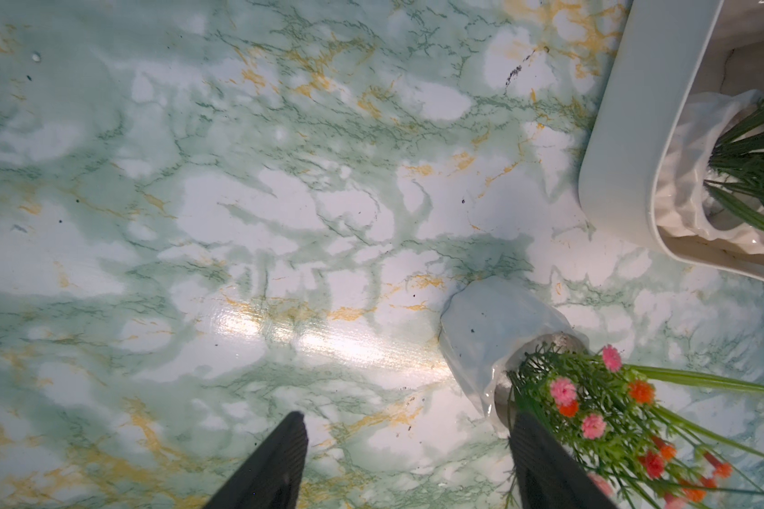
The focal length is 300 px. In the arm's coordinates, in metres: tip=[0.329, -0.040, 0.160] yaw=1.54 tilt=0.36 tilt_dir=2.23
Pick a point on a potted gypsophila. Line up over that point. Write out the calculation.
Potted gypsophila: at (517, 356)
Going straight down, the gripper lands at: (350, 279)
Gap right in the picture ≈ 0.100 m
Gap up in the picture ≈ -0.038 m
Picture right, in the arm's axes = (cos(yaw), sin(yaw)) = (cos(1.54), sin(1.54)) = (0.031, 1.000)
Picture up, in the arm's axes = (-sin(yaw), cos(yaw)) = (-1.000, 0.031)
Move = gap right × picture right + gap up × picture up = 0.100 × (0.031, 1.000) + (-0.038) × (-1.000, 0.031) = (0.041, 0.099) m
Target = tip + move = (0.329, -0.040) + (0.041, 0.099) = (0.370, 0.059) m
Length of the move = √(0.041² + 0.099²) = 0.107 m
Lined up to begin with (within 0.02 m)? 0.107 ≥ 0.02, so no
